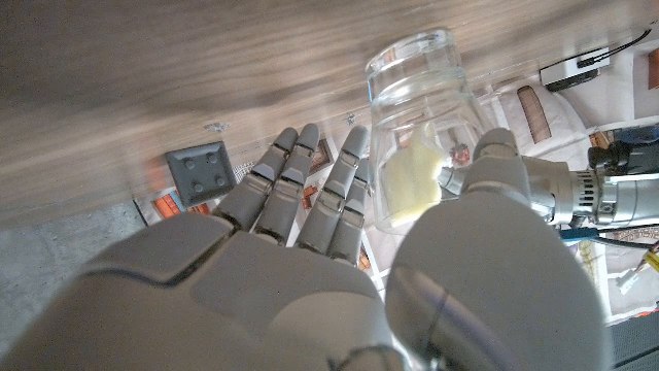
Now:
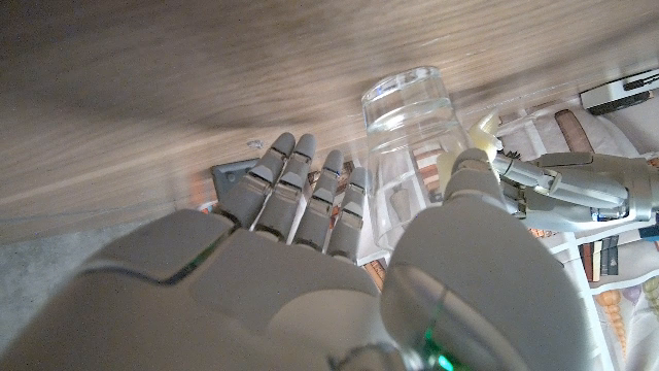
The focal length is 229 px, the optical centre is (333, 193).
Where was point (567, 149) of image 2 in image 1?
[527, 125]
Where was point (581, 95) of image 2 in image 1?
[540, 71]
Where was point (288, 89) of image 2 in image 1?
[251, 63]
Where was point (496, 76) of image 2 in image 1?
[472, 52]
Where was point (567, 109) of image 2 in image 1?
[528, 86]
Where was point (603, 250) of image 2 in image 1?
hidden
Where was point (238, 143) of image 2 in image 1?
[196, 126]
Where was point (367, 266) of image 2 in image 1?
hidden
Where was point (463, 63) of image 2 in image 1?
hidden
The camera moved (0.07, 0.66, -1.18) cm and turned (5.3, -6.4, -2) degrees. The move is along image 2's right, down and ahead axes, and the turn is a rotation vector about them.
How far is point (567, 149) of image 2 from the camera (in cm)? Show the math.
In image 1: (527, 125)
Lens distortion: small
With the camera's turn undone = (527, 125) rotated by (-5.3, 6.4, 2) degrees = (573, 149)
Parallax in x = 573 - 567 = 6 px, too small to triangulate
Depth by eye ~ 64.4 cm
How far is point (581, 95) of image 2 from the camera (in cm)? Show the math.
In image 1: (540, 71)
Lens distortion: small, but non-square pixels can throw off triangulation
Depth by eye ~ 65.9 cm
